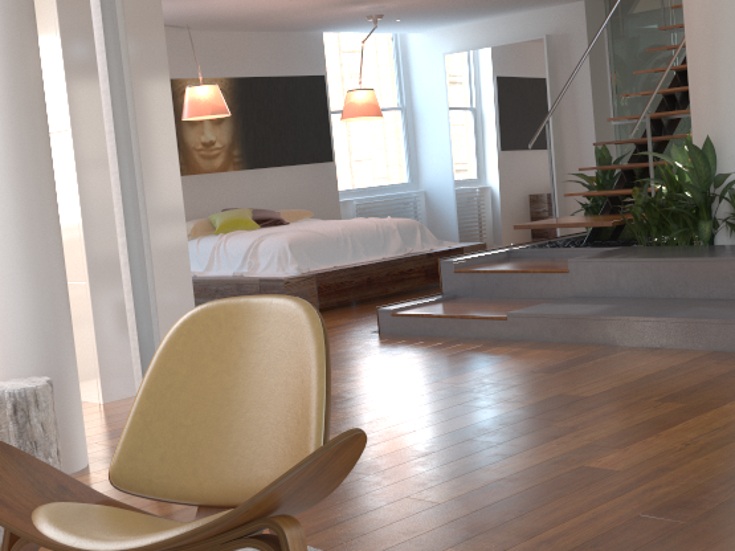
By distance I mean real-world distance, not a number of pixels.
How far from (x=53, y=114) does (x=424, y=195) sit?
24.3ft

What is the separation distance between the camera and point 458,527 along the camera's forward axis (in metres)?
3.29

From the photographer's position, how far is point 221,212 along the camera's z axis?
9.69 meters

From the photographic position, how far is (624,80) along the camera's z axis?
9.03 metres

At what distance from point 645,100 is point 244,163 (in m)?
3.71

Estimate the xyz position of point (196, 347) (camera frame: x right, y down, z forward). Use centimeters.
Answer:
(-42, 18, 288)

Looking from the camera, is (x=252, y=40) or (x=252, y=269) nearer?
(x=252, y=269)

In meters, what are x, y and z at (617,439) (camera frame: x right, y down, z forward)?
(0.87, 0.57, 4.09)

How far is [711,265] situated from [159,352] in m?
3.99

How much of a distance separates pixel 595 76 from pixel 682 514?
8379 millimetres

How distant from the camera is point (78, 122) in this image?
18.4 ft

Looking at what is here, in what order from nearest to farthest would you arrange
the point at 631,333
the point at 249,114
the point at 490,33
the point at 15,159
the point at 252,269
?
1. the point at 15,159
2. the point at 631,333
3. the point at 252,269
4. the point at 249,114
5. the point at 490,33

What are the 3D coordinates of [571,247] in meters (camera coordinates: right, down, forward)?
(1.34, -0.19, 7.70)

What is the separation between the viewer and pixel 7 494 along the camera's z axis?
247 centimetres

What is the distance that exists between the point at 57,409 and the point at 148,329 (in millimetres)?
587

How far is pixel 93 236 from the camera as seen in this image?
5.65 m

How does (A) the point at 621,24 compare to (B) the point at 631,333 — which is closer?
(B) the point at 631,333

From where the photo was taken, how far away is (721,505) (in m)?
3.26

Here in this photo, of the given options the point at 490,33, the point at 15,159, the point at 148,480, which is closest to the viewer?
the point at 148,480

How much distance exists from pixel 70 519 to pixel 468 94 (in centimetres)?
1001

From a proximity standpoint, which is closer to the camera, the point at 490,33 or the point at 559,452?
the point at 559,452

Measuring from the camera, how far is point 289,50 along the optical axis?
11.2m

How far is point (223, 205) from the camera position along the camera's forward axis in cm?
1068
